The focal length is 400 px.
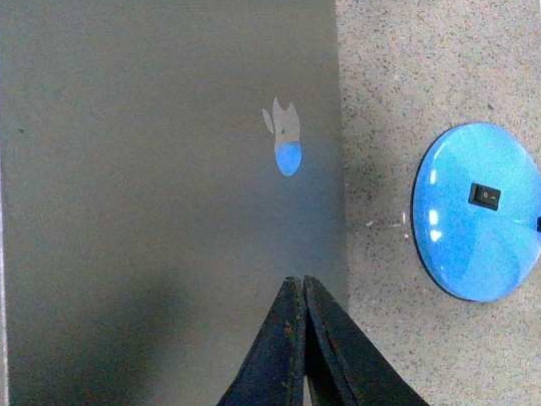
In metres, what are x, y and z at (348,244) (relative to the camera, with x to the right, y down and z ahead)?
(0.052, 0.028, 0.266)

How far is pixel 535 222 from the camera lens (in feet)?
1.028

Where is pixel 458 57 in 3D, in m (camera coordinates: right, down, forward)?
(0.150, -0.116, 0.319)

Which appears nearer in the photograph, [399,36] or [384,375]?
[384,375]

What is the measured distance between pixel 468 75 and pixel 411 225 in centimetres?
13.7

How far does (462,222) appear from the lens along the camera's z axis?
0.936 feet

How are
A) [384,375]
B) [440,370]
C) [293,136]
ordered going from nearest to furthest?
[384,375]
[293,136]
[440,370]

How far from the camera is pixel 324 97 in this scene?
0.250 m

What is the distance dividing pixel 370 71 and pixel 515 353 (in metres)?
0.266

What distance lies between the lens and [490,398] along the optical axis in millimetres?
324

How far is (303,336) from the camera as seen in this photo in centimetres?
7.7

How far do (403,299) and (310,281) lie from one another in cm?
21.4

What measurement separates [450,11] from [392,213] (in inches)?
6.81

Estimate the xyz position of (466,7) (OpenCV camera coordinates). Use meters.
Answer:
(0.160, -0.160, 0.325)

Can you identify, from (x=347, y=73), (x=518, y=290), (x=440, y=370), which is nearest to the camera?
(x=347, y=73)

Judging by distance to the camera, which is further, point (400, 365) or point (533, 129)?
point (533, 129)

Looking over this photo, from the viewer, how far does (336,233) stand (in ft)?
0.824

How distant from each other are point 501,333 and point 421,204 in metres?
0.144

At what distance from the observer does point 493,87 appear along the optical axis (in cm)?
33.7

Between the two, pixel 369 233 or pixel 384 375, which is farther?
pixel 369 233

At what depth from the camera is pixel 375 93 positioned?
0.280m

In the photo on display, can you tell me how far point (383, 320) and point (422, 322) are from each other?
37 mm

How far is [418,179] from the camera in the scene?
0.954 feet
